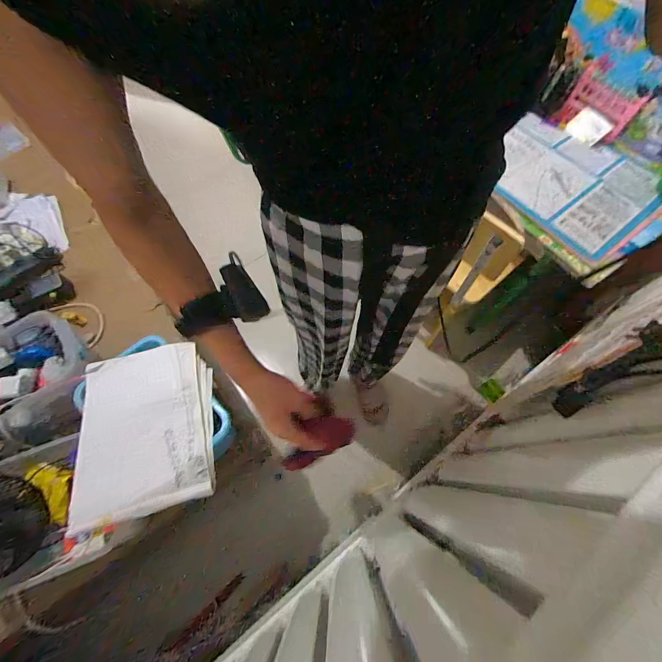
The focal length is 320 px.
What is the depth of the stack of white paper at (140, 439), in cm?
58.3
